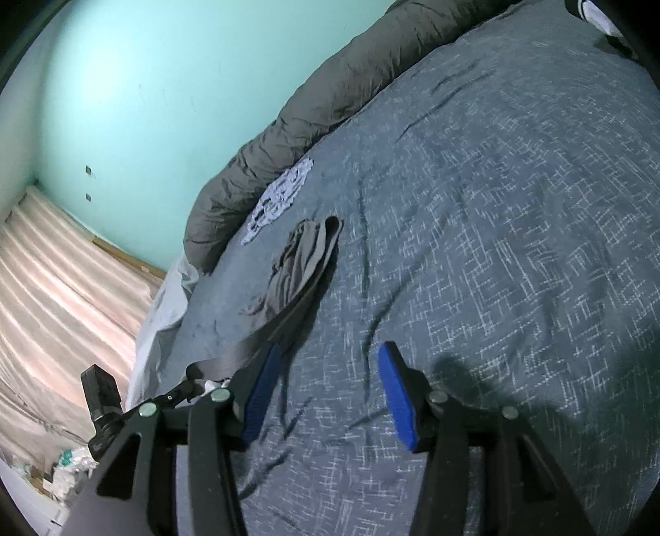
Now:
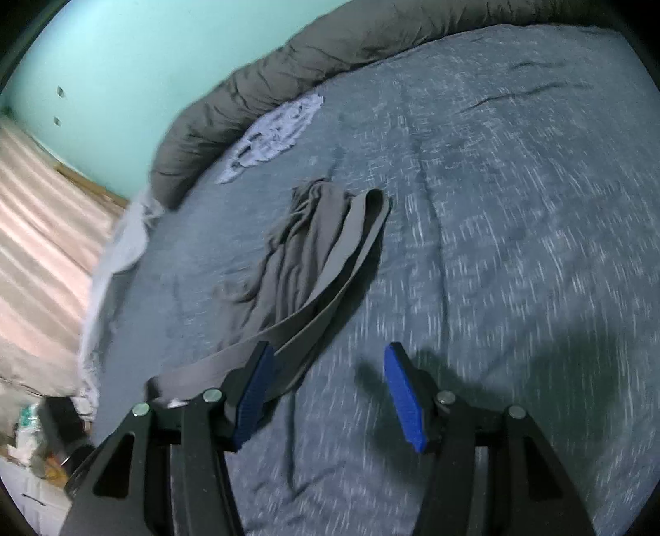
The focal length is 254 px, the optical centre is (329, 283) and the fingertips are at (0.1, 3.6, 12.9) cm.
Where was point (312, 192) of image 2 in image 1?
[297, 229]
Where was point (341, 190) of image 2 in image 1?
[315, 224]
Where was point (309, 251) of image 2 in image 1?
[296, 266]
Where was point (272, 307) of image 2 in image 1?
[274, 305]
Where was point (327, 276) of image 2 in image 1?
[306, 276]
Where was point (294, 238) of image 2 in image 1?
[287, 260]
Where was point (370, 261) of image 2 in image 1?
[329, 261]
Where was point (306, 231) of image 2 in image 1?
[294, 254]
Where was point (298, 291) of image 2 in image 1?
[289, 290]
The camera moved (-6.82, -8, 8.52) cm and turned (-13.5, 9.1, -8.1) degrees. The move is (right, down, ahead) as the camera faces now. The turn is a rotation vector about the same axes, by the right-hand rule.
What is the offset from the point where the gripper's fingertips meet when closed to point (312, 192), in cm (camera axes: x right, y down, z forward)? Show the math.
Same point in image 1: (297, 229)
Lens distortion: small
Without the rotation = (297, 229) rotated by (13.5, -9.1, 8.1) degrees = (264, 151)
Disparity in x = 264 - 312 = -48 px
Pixels from centre = 264 - 329 = -65 px
Depth = (focal length * move right - pixels from centre * move ahead) / disparity = (254 * (-6.82) - (-65) * 8.52) / (-48) = (-1732.28 - (-553.8)) / (-48) = -1178.48 / (-48) = 24.6 cm
Right of the camera ~ -1.7 cm
Down from the camera ~ -9.2 cm
Offset = (right, down, depth) - fingertips = (-1.7, -9.2, 24.6) - (0.1, 3.6, 12.9) = (-1.8, -12.8, 11.7) cm
Between the fingers? no
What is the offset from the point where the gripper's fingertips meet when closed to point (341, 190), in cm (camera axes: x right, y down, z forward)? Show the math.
Same point in image 1: (315, 224)
Lens distortion: small
Without the rotation = (315, 224) rotated by (13.5, -9.1, 8.1) degrees = (285, 149)
Disparity in x = 285 - 341 = -56 px
Pixels from centre = 285 - 329 = -44 px
Depth = (focal length * move right - pixels from centre * move ahead) / disparity = (254 * (-6.82) - (-44) * 8.52) / (-56) = (-1732.28 - (-374.88)) / (-56) = -1357.4 / (-56) = 24.2 cm
Right of the camera ~ 1.2 cm
Down from the camera ~ -9.4 cm
Offset = (right, down, depth) - fingertips = (1.2, -9.4, 24.2) - (0.1, 3.6, 12.9) = (1.1, -13.0, 11.3) cm
Between the fingers? no
